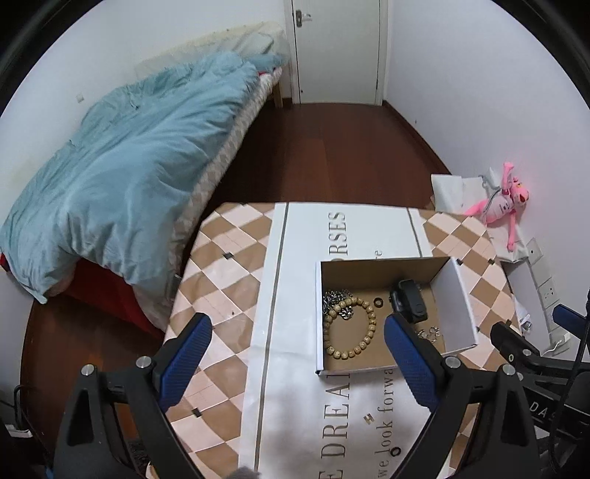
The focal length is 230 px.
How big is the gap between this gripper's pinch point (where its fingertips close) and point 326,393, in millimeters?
166

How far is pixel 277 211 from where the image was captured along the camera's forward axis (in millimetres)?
399

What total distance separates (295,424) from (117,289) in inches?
16.38

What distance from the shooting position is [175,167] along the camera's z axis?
1.213ft

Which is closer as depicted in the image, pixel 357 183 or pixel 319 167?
pixel 357 183

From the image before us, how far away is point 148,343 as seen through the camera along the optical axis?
2.225 ft

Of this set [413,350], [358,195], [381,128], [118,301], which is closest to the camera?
[413,350]

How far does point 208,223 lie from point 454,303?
1.364 feet

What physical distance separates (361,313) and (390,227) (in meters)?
0.165

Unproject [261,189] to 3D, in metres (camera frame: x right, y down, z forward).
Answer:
(-0.180, -0.317, 1.133)

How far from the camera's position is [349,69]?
1593 mm

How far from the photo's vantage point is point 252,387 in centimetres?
23.3

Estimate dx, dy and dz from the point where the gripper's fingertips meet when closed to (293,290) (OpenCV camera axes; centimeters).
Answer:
(-0.3, 2.0, 17.7)

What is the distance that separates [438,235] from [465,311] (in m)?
0.183

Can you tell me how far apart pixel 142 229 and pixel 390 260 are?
0.352 metres

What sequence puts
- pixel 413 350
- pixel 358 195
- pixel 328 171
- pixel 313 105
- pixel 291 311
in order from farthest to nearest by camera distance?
pixel 313 105 → pixel 328 171 → pixel 358 195 → pixel 291 311 → pixel 413 350

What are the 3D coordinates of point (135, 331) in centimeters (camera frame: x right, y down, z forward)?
(-64.7, 32.4, 70.3)

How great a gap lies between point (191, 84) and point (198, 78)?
0.175 m

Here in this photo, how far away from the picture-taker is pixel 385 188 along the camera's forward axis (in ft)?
3.601

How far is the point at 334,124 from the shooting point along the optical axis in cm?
157.5

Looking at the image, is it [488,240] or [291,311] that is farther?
[488,240]

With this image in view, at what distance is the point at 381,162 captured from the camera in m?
1.240

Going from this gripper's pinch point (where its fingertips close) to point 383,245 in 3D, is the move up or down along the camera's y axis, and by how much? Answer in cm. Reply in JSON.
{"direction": "up", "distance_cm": 4.4}

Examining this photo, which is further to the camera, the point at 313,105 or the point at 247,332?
the point at 313,105

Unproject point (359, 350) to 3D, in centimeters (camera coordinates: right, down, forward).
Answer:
(7.7, 12.1, 24.9)

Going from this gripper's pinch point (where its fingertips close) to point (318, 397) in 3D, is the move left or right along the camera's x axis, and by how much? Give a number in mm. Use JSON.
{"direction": "right", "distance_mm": 27}

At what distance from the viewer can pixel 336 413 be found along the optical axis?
20.8 cm
